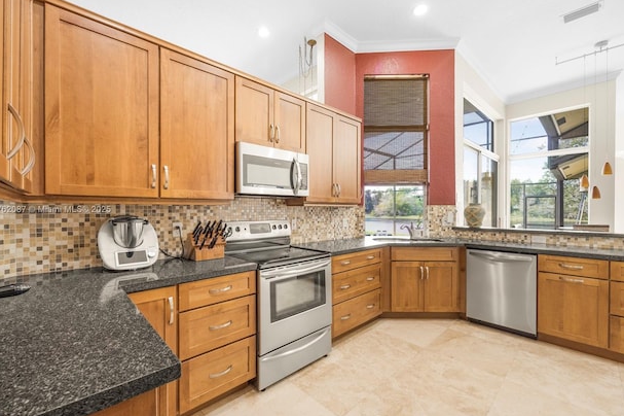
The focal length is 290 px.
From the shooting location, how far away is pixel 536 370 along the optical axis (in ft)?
7.41

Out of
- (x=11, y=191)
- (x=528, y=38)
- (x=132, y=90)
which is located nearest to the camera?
(x=11, y=191)

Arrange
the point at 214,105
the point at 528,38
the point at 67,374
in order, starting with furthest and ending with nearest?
1. the point at 528,38
2. the point at 214,105
3. the point at 67,374

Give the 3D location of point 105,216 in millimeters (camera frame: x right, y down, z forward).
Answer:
(-1376, 59, 1906)

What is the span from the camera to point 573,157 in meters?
5.53

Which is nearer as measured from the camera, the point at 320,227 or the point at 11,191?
the point at 11,191

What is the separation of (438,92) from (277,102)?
237 cm

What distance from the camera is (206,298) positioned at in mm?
1730

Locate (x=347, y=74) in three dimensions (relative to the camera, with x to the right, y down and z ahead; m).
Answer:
(0.45, -1.66, 3.63)

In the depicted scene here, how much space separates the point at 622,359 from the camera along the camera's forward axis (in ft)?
7.78

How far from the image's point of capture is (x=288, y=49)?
3693 millimetres

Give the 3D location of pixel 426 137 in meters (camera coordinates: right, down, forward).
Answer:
(1.48, -0.91, 3.79)

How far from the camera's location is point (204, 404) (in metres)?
1.82

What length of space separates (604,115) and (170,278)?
703 cm

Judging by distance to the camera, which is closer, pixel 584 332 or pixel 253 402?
pixel 253 402

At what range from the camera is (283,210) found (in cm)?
294

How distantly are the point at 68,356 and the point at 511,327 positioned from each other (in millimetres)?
3444

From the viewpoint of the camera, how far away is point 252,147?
2.26m

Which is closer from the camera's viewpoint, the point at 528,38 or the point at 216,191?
the point at 216,191

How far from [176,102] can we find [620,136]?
7.69 metres

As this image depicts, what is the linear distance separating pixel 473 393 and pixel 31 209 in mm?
3005

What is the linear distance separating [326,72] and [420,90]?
1.32 meters

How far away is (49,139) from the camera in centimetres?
147
